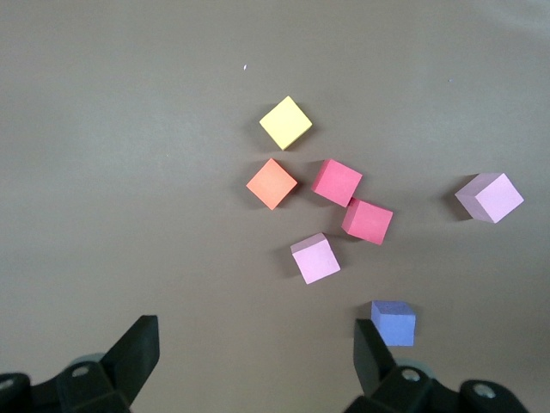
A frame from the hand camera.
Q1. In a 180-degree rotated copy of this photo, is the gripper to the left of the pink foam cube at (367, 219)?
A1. no

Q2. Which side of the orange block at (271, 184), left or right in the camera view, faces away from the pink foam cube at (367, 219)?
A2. left

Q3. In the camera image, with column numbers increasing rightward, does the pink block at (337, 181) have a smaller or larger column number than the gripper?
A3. larger

